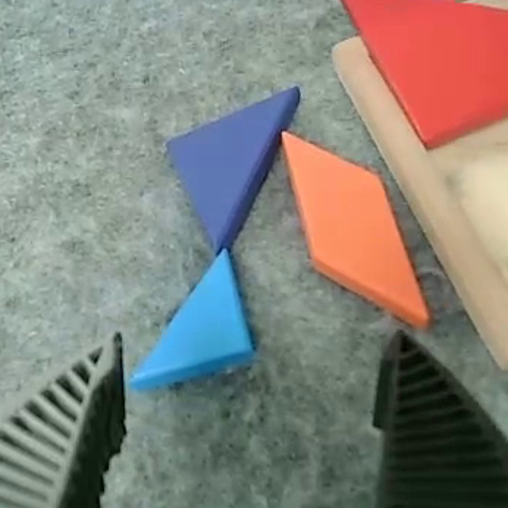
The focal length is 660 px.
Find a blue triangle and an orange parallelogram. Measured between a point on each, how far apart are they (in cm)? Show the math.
Blue triangle: pixel (200, 328), depth: about 18.1 cm
Orange parallelogram: pixel (357, 228), depth: about 19.3 cm
Gap in the image plane: about 5.3 cm
Depth gap = 19.3 - 18.1 = 1.2 cm
Total distance = sqrt(gap in the image plane^2 + depth gap^2) = sqrt(5.3^2 + 1.2^2) = 5.4 cm
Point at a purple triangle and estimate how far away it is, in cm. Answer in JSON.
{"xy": [234, 156], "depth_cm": 21.1}
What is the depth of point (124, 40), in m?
0.256
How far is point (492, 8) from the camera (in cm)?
21.5
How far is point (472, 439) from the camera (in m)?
0.098
